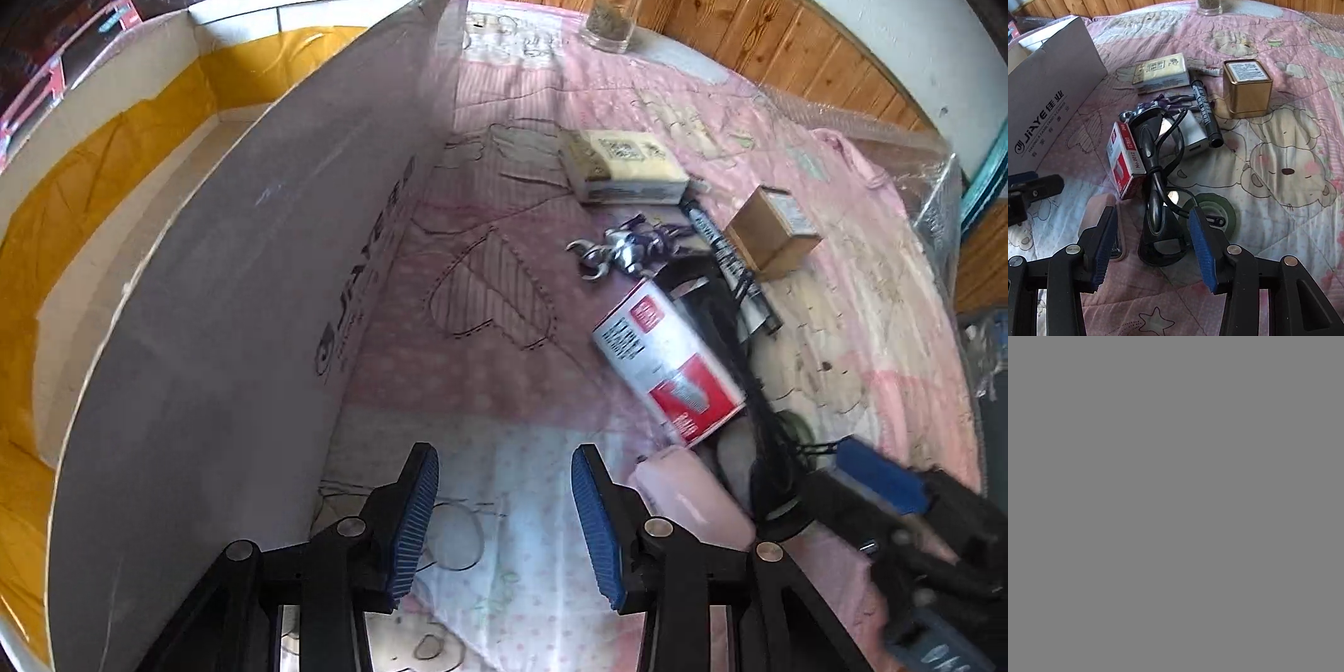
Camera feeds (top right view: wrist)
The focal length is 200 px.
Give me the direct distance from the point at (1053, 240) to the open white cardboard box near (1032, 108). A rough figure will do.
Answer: I'd say 16 centimetres.
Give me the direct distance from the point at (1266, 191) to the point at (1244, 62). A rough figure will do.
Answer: I'd say 14 centimetres.
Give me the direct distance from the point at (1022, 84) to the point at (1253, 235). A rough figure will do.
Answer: I'd say 29 centimetres.
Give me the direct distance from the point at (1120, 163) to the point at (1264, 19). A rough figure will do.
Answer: I'd say 49 centimetres.
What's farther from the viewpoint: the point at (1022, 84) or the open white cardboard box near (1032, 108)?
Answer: It's the open white cardboard box near (1032, 108).
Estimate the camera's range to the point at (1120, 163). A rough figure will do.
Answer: Roughly 17 centimetres from the viewpoint.
